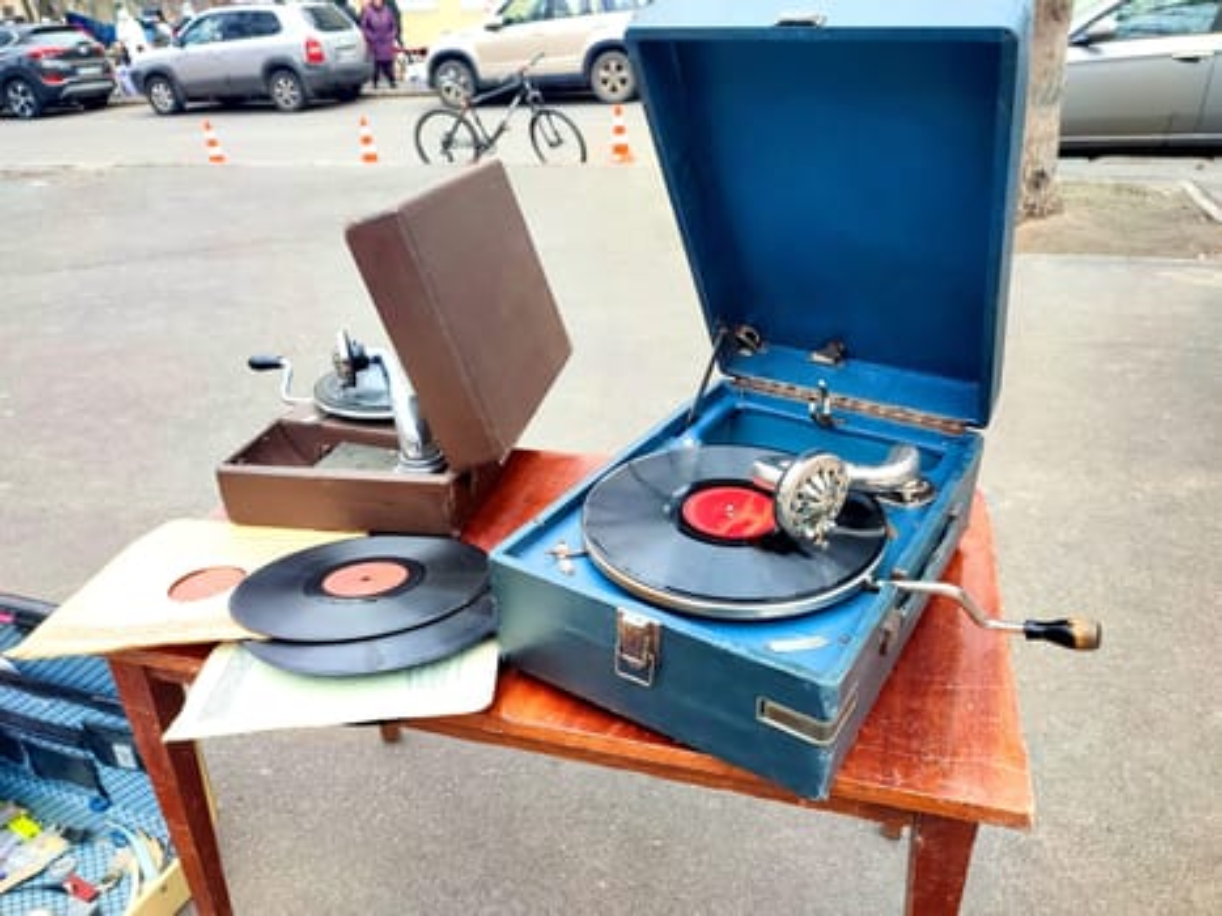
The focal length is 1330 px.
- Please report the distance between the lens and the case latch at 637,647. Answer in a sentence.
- The camera is 1.056 m from the case latch at 637,647.
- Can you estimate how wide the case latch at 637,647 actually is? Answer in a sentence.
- It's about 0.034 m across.
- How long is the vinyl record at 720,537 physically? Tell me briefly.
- Maybe 0.248 m.
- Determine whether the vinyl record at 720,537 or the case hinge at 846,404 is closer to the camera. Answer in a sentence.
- It looks like the vinyl record is nearer.
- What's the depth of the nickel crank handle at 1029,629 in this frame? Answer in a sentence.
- The nickel crank handle at 1029,629 sits about 1.043 m away.
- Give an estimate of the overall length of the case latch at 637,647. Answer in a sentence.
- My estimate is 0.059 m.
